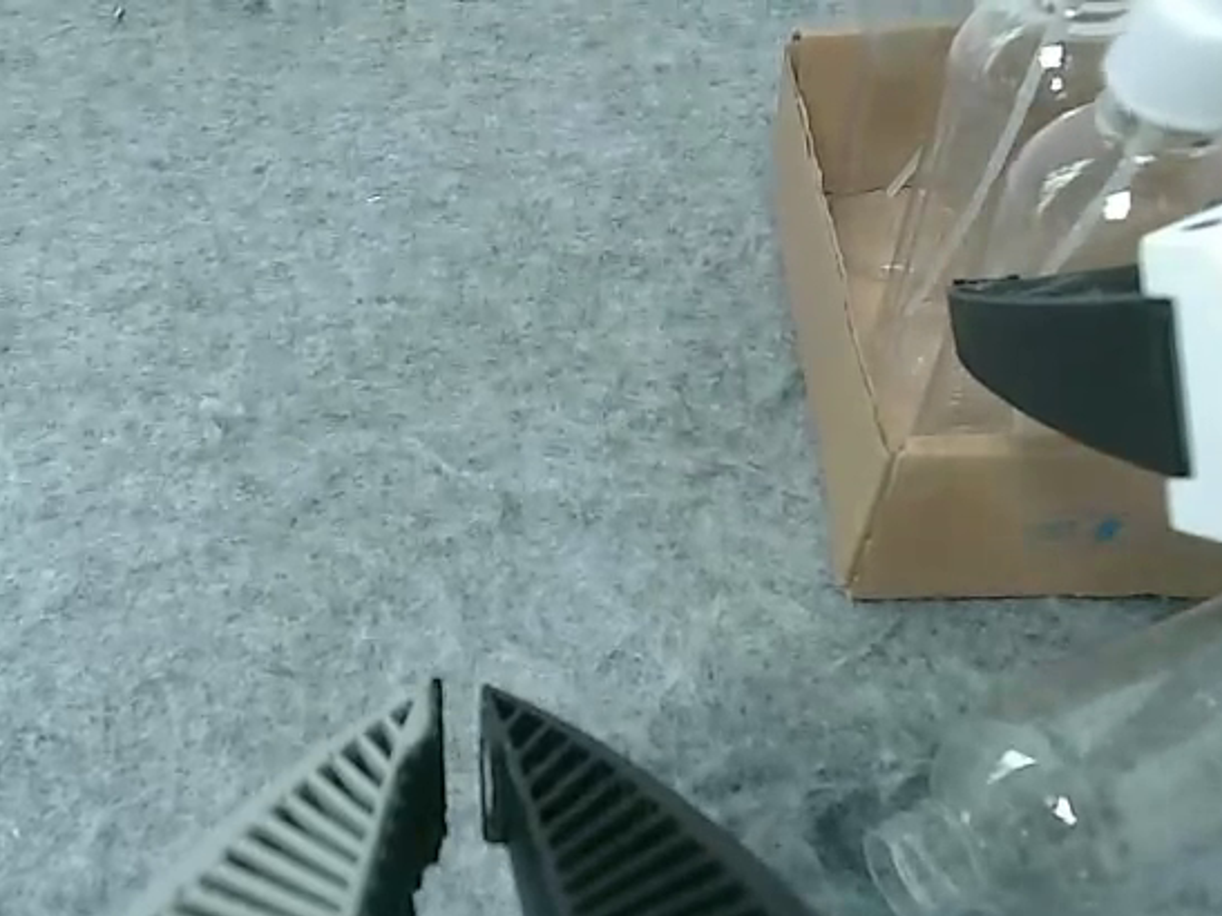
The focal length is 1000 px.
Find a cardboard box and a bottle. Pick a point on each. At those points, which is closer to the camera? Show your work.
Cardboard box: at (939, 514), depth ≈ 20.6 cm
Bottle: at (1122, 758), depth ≈ 18.6 cm
Comparison: 18.6 < 20.6
Answer: bottle
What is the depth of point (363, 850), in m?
0.098
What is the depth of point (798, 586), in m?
0.239
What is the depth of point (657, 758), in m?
0.221
